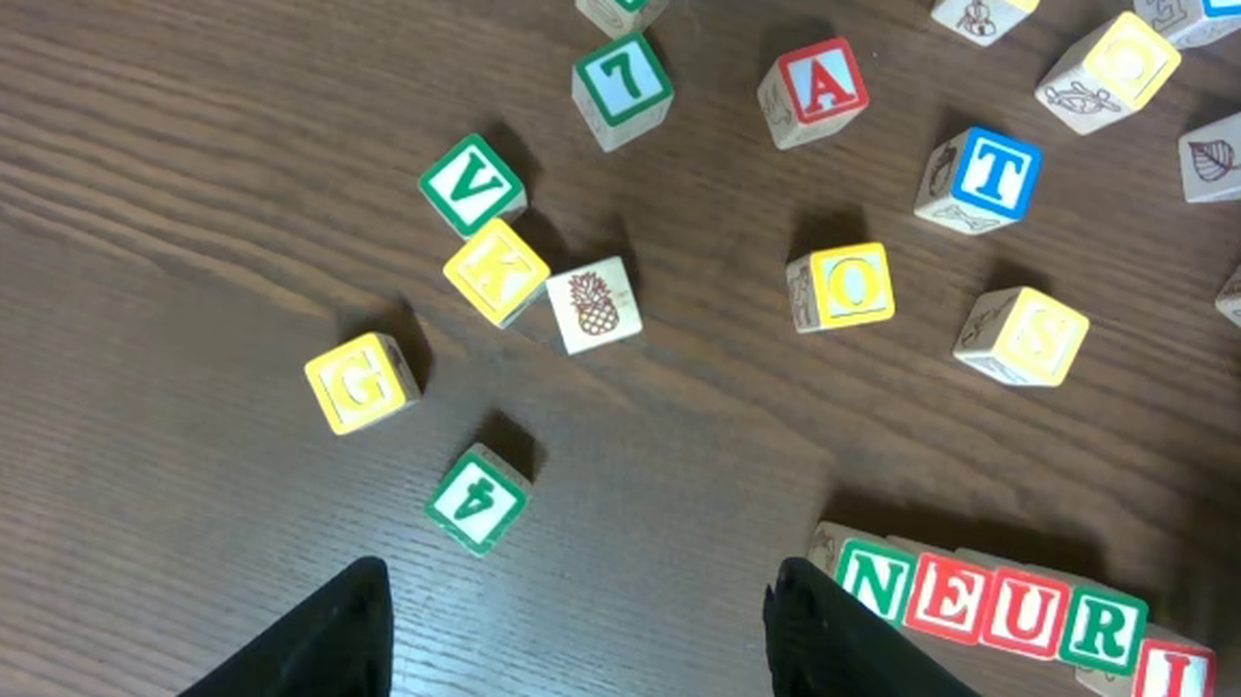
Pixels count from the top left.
Which side of centre would the block seen at (1102,82) appear on in a copy of this photo wrongly mirrored left-to-right twice, right or left? -> right
From the camera's view, the space between the pineapple drawing and the block seen at (1102,82) lies on which side of the block seen at (1102,82), right or left? -> left
If I put my fingers on the right side of the pineapple drawing, from the camera's view, are they between the pineapple drawing and the red-edged cube seen at (811,93)? -> yes
